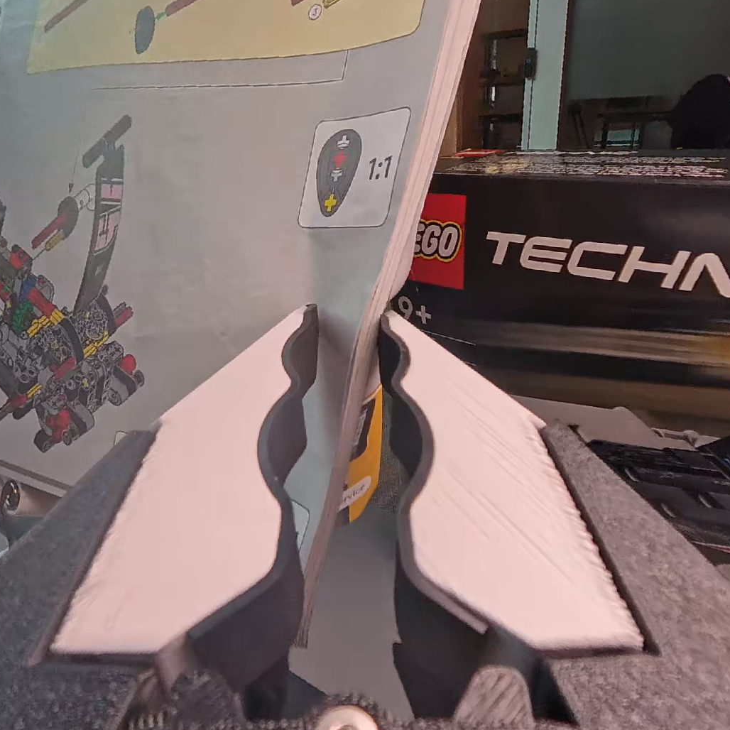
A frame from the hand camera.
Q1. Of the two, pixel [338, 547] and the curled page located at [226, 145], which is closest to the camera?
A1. the curled page located at [226, 145]

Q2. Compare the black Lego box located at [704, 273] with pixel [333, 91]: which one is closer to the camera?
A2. pixel [333, 91]

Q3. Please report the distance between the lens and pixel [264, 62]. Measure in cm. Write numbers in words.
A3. seventeen centimetres

